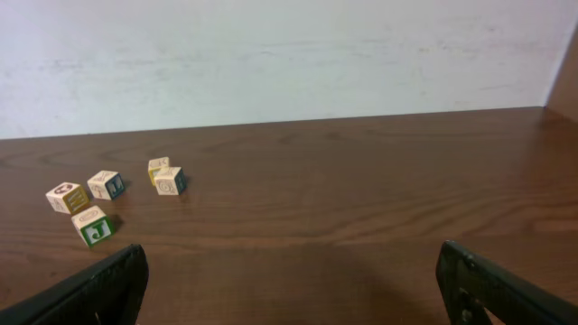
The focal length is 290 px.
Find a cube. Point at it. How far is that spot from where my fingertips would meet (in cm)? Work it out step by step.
Where the fingertips would meet: at (285, 269), depth: about 9.5 cm
Cube: at (67, 197), depth: about 37.7 cm
Forward = object depth - fingertip depth = 37.7 - 9.5 = 28.2 cm
Right of the fingertips: about -28.5 cm
Down from the fingertips: about 1.2 cm
Total distance = sqrt(forward^2 + right^2 + down^2) = sqrt(28.2^2 + (-28.5)^2 + 1.2^2) = 40.1 cm
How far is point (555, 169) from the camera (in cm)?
42.4
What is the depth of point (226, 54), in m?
0.538
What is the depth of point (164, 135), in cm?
58.9
